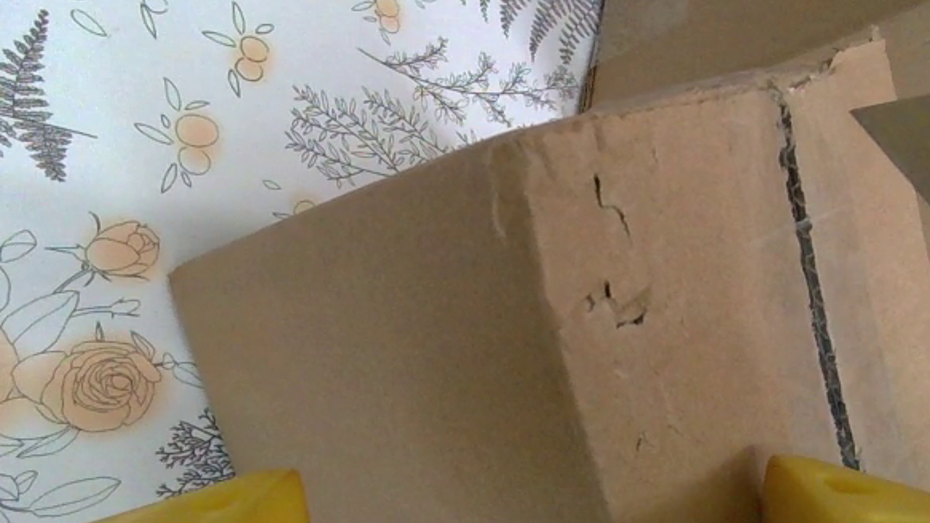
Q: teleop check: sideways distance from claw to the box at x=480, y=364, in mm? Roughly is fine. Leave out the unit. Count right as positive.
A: -6
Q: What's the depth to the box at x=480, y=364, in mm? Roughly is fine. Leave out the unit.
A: 78
